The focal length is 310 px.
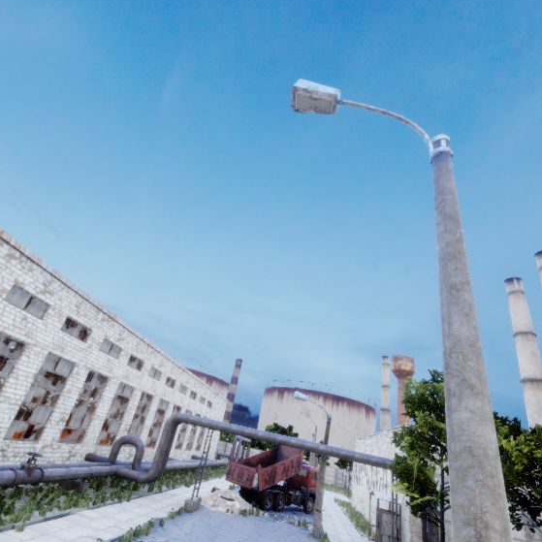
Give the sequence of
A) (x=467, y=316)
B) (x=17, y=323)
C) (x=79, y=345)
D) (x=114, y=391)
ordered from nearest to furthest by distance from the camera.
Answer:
(x=467, y=316) < (x=17, y=323) < (x=79, y=345) < (x=114, y=391)

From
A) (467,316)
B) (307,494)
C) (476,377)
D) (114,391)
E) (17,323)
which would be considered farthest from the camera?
(307,494)

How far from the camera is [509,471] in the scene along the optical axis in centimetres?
1392

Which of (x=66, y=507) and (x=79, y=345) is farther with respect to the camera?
(x=79, y=345)

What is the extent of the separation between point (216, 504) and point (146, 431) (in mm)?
14211

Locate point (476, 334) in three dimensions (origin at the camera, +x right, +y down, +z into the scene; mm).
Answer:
(2055, 643, 3215)

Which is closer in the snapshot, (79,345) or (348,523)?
(79,345)

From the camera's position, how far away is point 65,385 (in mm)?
20660

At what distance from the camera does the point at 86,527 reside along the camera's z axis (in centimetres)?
1230

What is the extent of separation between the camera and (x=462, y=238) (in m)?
3.86

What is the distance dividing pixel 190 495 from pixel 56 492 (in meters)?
11.4

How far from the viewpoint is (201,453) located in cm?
5014

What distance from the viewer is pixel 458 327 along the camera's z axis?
326 centimetres

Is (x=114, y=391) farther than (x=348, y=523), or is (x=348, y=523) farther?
(x=348, y=523)

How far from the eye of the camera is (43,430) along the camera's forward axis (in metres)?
19.2

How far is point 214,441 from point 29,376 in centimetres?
4728

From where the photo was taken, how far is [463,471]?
2642 mm

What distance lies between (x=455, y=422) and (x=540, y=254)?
50248 millimetres

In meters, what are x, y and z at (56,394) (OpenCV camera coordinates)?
(-15.26, 8.77, 20.98)

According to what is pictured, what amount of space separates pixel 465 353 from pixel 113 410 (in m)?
64.5

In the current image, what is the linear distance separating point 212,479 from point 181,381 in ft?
38.9

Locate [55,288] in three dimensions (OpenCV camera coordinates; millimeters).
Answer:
(-13788, 1147, 19078)

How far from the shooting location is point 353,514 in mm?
31940
